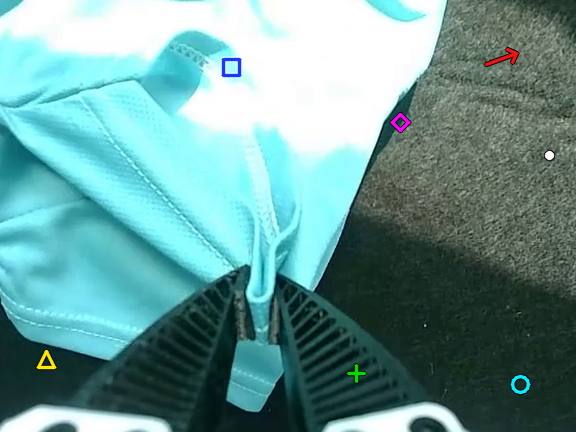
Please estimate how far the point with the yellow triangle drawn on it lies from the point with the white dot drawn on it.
22.6 cm.
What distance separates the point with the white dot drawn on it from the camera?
19.7 cm.
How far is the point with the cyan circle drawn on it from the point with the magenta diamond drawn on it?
13.0 cm.
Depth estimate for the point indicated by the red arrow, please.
18.8 cm.
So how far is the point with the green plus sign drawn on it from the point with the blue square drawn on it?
11.9 cm.
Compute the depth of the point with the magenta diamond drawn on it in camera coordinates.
19.0 cm.
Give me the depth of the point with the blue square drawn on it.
16.9 cm.
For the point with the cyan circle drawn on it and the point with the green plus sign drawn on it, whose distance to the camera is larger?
The point with the cyan circle drawn on it.
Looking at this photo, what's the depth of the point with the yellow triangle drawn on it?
19.7 cm.
